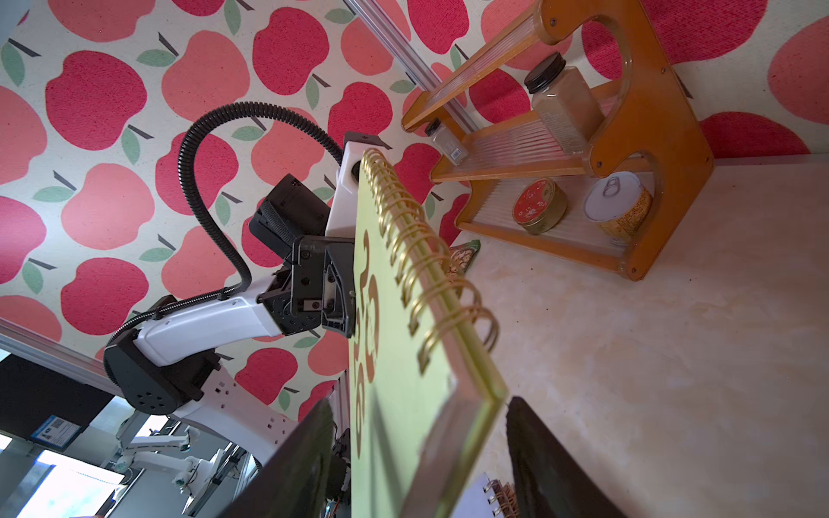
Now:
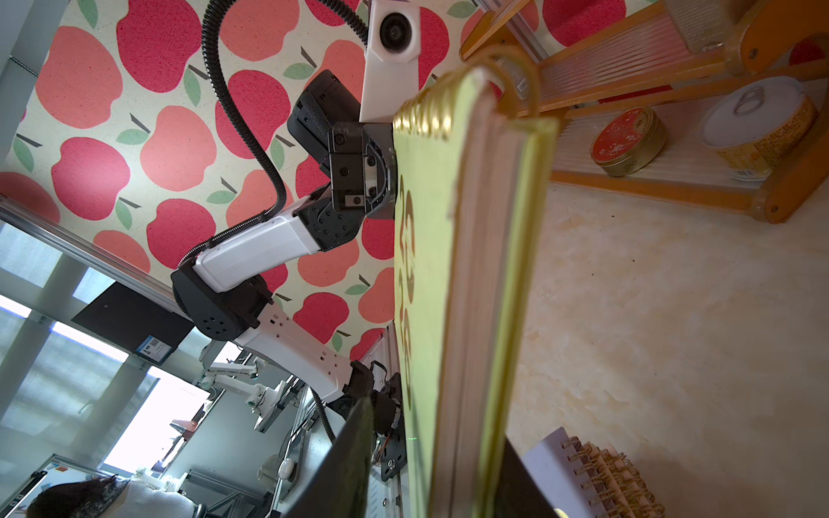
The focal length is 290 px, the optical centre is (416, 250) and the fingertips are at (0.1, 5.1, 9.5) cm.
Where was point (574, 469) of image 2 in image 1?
[493, 510]
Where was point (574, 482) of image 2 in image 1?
out of view
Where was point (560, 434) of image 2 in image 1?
[483, 479]
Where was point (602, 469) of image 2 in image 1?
[517, 506]
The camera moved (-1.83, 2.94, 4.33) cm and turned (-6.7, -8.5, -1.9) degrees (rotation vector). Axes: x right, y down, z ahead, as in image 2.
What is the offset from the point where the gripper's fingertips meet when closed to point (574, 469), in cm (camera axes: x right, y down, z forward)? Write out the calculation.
In image 1: (493, 510)
Lens distortion: small
Corrected for the turn = (493, 510) rotated by (6.7, 8.5, 1.9) degrees = (524, 467)
Disparity in x = 524 - 574 = -50 px
Pixels from centre = 524 - 416 = 108 px
Depth = (focal length * move right - pixels from centre * move ahead) / disparity = (290 * (-1.83) - 108 * 4.33) / (-50) = (-530.7 - 467.64) / (-50) = -998.34 / (-50) = 20.0 cm
Right of the camera: about 10.9 cm
Down from the camera: about 14.1 cm
Offset = (right, down, depth) - fingertips = (10.9, 14.1, 20.0) - (0.1, 5.1, 9.5) = (10.8, 9.0, 10.5) cm
Would closing now pinch that exact spot? no
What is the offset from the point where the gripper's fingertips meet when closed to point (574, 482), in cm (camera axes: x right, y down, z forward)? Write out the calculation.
In image 1: out of view, so can't triangulate
Depth: about 20.3 cm
Right of the camera: about 11.0 cm
Down from the camera: about 15.2 cm
Offset = (right, down, depth) - fingertips = (11.0, 15.2, 20.3) - (0.1, 5.1, 9.5) = (10.9, 10.1, 10.8) cm
Would closing now pinch that exact spot? no
